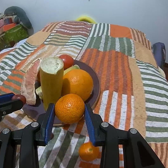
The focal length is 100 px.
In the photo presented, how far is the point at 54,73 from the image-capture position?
0.116 meters

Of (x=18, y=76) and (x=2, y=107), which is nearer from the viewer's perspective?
(x=2, y=107)

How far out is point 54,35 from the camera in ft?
1.415

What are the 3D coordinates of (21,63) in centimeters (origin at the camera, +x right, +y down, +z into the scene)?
(-22.2, -7.6, 29.1)

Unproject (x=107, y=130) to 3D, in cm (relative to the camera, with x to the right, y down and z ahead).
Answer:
(2.0, 3.7, 7.2)

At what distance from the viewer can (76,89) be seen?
0.530 feet

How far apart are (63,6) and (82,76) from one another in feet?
4.377

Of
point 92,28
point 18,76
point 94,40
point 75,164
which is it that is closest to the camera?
point 75,164

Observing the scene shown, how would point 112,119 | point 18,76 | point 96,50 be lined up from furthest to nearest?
point 96,50
point 18,76
point 112,119

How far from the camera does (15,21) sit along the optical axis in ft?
3.262

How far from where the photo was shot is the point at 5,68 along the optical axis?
0.910 feet

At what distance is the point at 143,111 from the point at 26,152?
0.222 m

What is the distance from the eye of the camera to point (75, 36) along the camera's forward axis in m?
0.429

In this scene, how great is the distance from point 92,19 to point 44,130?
4.424 ft

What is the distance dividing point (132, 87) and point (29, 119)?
0.830 feet

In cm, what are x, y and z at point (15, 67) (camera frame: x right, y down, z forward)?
(-23.7, -5.9, 27.6)

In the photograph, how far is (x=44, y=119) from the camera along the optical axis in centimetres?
7.8

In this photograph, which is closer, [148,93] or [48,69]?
[48,69]

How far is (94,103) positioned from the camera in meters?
0.187

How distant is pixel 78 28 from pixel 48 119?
524 millimetres

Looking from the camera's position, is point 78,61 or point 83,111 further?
point 78,61

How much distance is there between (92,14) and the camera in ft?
3.353

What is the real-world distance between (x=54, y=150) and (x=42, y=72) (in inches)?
5.27
